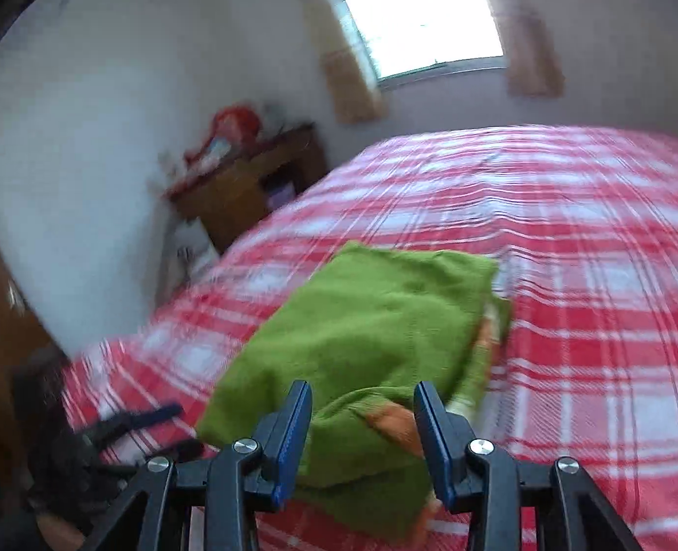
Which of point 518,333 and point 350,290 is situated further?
point 350,290

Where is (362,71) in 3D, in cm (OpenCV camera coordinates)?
(13.2, -144.8, 177.6)

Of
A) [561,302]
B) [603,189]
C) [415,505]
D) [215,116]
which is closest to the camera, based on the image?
[415,505]

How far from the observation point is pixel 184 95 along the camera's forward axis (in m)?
1.840

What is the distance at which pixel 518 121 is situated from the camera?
5.089 ft

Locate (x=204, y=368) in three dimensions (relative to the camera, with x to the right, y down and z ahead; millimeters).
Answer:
(-166, 109, 330)

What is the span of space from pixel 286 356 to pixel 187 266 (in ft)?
6.586

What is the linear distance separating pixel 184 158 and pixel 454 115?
187.0cm

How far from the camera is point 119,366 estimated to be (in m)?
0.418

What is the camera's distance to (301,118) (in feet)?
7.492

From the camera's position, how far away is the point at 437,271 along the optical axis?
0.266 meters

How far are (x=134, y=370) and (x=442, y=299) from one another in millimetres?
463

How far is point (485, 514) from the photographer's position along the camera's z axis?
0.044m

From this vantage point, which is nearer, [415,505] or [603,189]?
[415,505]

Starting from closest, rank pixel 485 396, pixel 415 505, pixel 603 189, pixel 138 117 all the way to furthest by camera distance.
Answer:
1. pixel 415 505
2. pixel 485 396
3. pixel 603 189
4. pixel 138 117

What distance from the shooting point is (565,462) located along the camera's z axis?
0.054 meters

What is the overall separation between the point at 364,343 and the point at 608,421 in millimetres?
188

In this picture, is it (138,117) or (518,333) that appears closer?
(518,333)

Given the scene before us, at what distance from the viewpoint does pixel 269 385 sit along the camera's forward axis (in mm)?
203

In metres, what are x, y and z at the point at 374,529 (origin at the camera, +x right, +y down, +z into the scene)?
(0.018, 0.147, 0.130)

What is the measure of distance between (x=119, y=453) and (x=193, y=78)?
2.609 meters

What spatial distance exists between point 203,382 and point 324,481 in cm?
22.5

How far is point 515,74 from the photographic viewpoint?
4.354 ft
